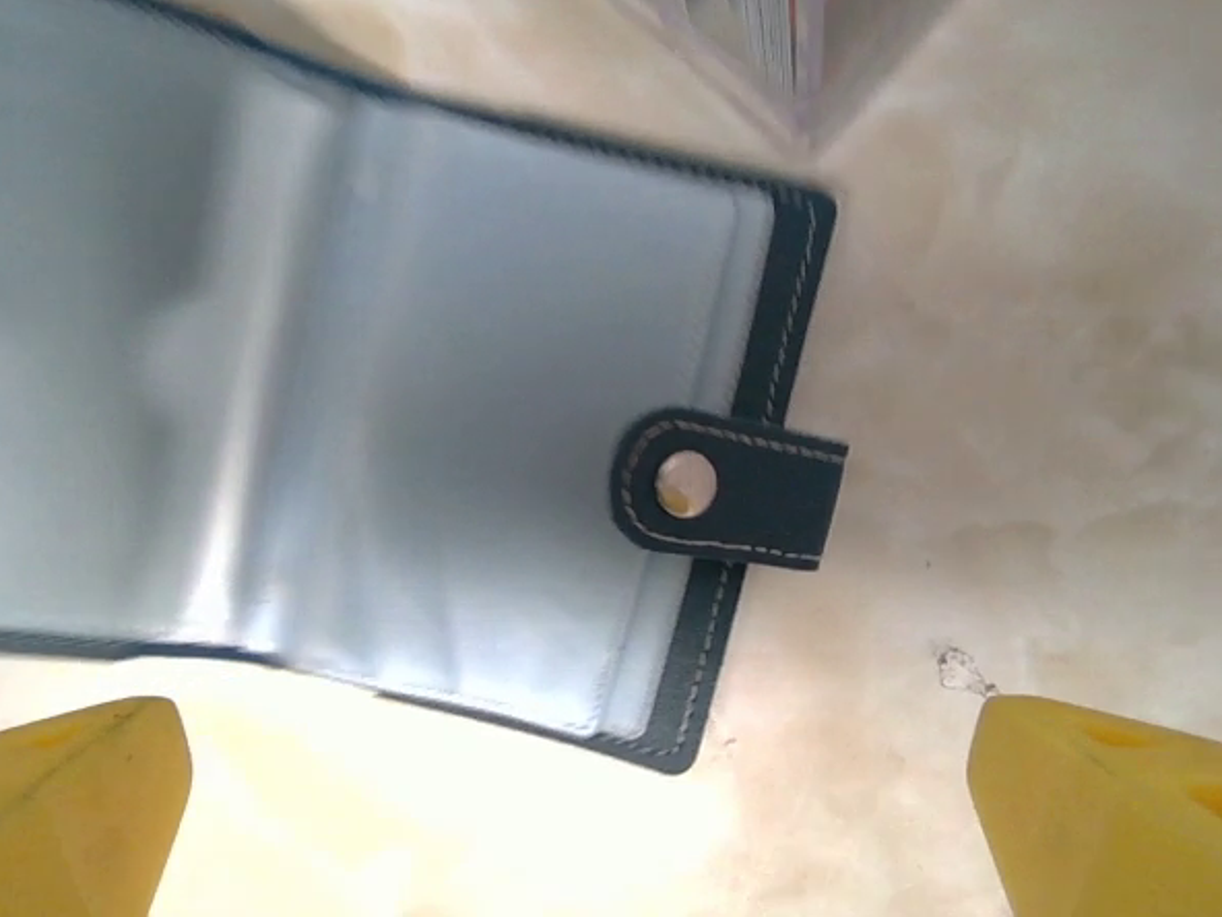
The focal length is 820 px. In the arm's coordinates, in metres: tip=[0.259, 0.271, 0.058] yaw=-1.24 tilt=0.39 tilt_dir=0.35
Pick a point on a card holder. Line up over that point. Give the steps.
Card holder: pixel (535, 339)
Where the gripper would land: (581, 622)
Offset right in the picture: about -0.008 m
Offset up in the picture: about 0.047 m
Picture right, in the arm's axes = (cos(yaw), sin(yaw)) = (cos(-1.24), sin(-1.24)) = (0.325, -0.946)
Picture up, in the arm's axes = (-sin(yaw), cos(yaw)) = (0.946, 0.325)
Move = offset right * picture right + offset up * picture up = -0.008 * (0.325, -0.946) + 0.047 * (0.946, 0.325) = (0.042, 0.023) m
New position = tip + move = (0.259, 0.271) + (0.042, 0.023) = (0.301, 0.294) m
Distance to move = sqrt(0.042^2 + 0.023^2) = 0.048 m
Lined up before the move (within 0.02 m)? 0.048 >= 0.02, so no
